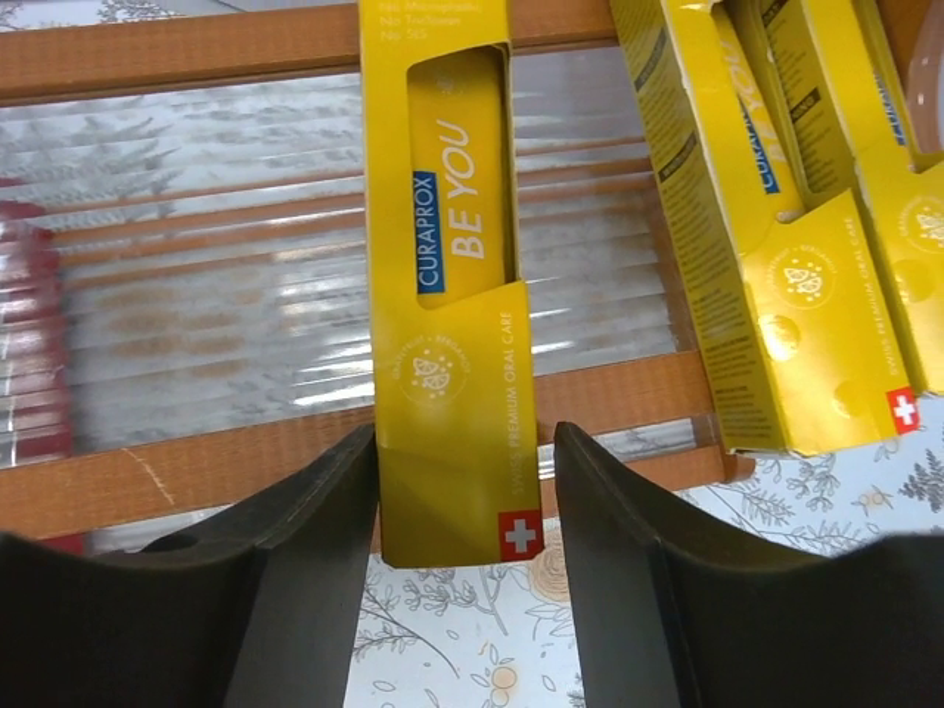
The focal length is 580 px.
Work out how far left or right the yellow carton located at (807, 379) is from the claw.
right by 8.2 cm
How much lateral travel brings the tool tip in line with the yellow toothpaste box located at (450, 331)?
left by 0.4 cm
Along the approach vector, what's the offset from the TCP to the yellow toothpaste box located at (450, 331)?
approximately 1.3 cm
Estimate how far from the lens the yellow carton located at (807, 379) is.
approximately 13.8 cm
